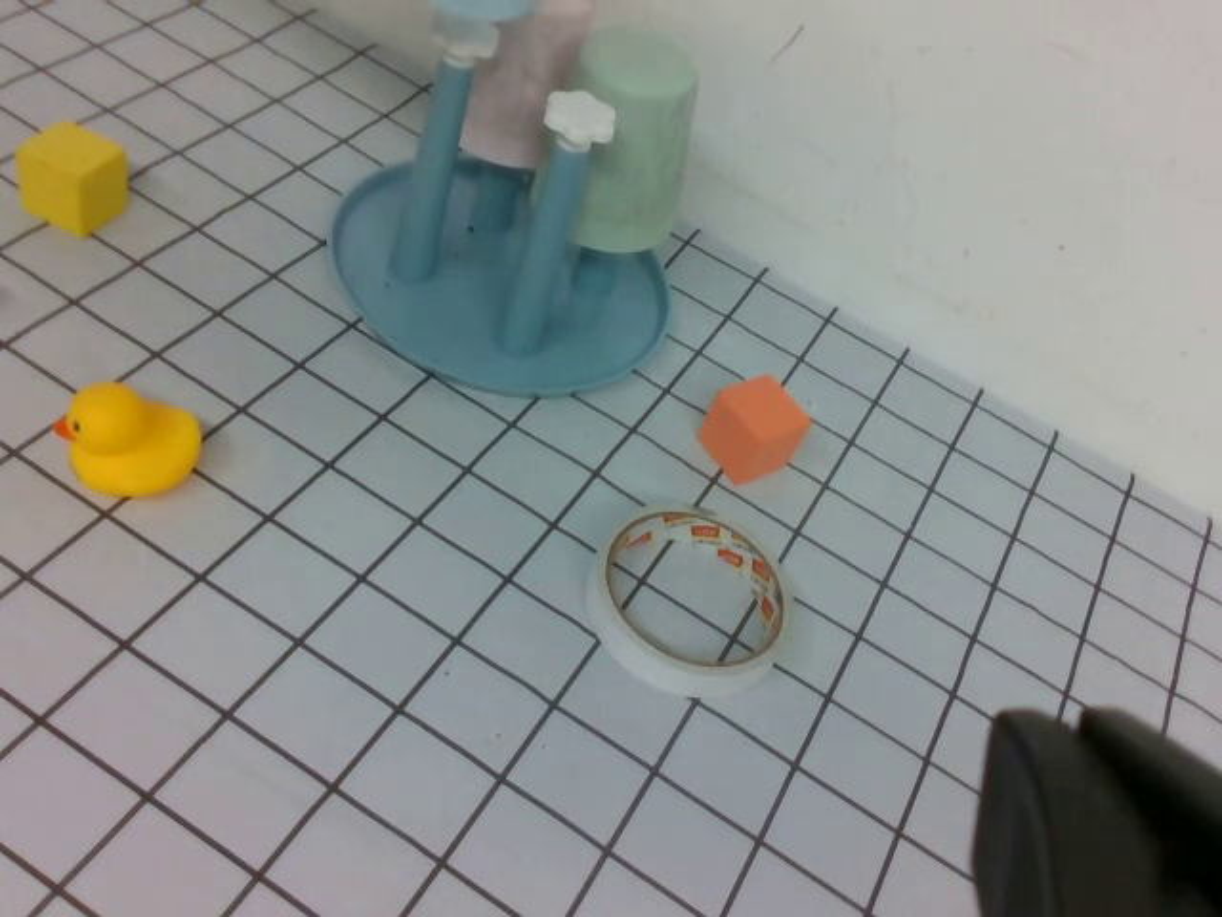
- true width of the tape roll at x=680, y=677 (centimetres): 9.0
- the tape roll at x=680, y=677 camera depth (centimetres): 49.0
